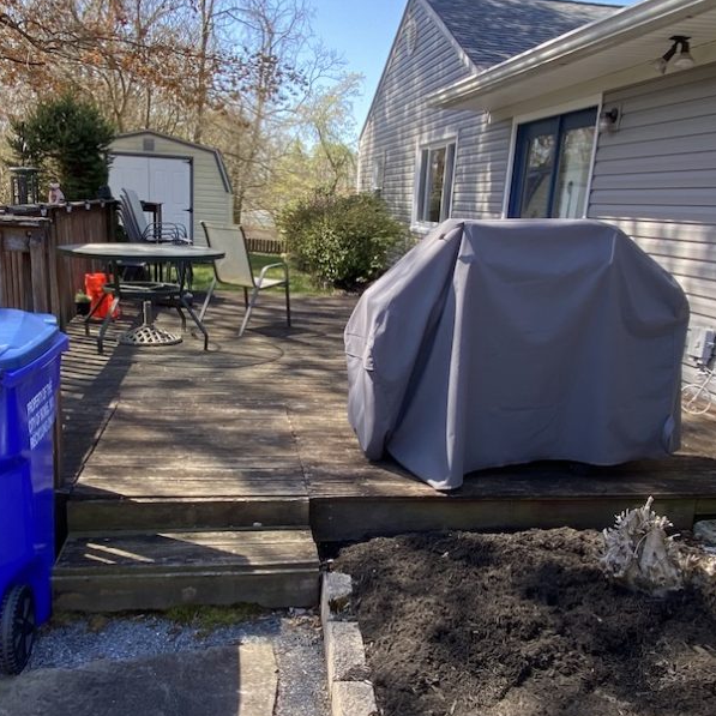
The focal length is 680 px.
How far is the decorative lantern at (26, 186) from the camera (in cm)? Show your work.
Edges: (23, 166), (23, 205)
True size ≈ 34.5 cm
Size in the image = 205 − 166 = 39 px
Distance from the camera = focal length × true size / size in the image = 680 × 34.5 / 39 = 601.5 cm
